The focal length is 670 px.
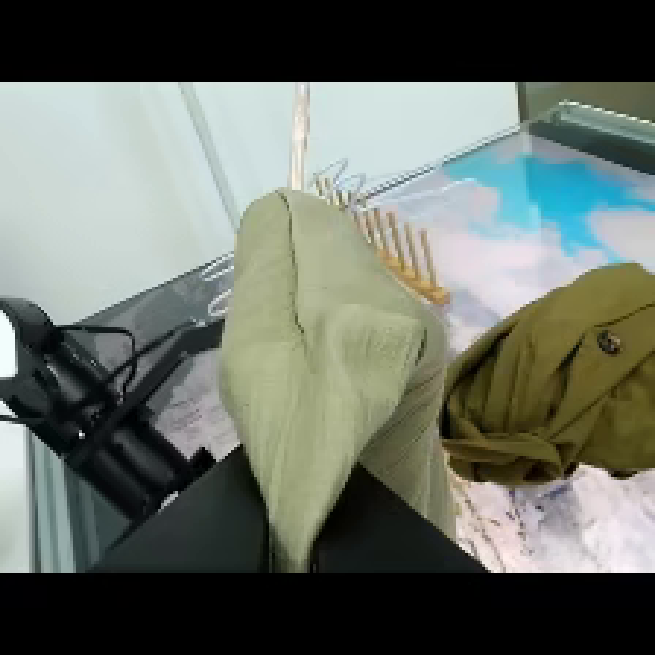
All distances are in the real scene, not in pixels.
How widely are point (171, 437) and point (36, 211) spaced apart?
1.680ft

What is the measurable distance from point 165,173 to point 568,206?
2.158 ft

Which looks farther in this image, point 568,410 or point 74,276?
point 74,276

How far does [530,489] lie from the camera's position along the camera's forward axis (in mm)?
626

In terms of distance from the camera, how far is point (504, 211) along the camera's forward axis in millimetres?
1077

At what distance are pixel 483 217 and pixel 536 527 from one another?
2.063 feet

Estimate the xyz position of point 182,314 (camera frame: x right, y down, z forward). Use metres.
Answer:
(-0.165, -0.081, 1.099)

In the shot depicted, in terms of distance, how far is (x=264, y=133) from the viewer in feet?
3.833

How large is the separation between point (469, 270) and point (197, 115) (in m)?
0.516

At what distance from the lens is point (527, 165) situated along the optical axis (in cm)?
119.2

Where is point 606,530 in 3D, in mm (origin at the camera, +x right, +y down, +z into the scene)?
(275, 142, 571)

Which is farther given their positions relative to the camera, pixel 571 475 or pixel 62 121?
pixel 62 121

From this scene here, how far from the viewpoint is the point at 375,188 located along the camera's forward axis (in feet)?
4.225

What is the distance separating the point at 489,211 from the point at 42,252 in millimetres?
754

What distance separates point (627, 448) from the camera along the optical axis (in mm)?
601

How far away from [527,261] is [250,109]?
0.533 m

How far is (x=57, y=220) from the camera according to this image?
113.2 centimetres

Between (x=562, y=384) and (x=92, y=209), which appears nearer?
(x=562, y=384)

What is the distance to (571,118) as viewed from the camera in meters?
1.290

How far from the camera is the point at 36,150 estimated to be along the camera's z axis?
1.068 m

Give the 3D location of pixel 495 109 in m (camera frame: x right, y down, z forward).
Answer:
(0.405, -0.485, 1.282)
